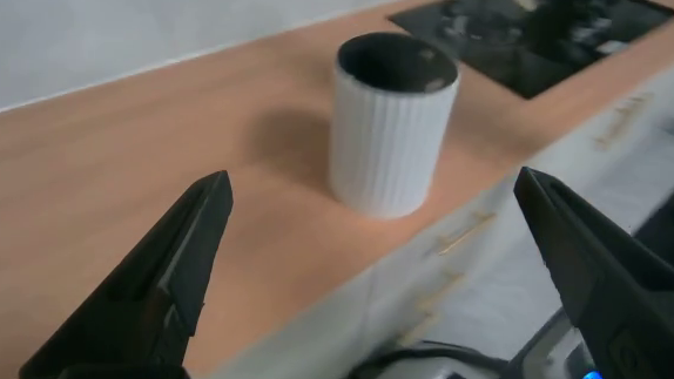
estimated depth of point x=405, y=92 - 39 cm
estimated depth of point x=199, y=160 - 58 cm
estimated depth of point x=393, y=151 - 44 cm
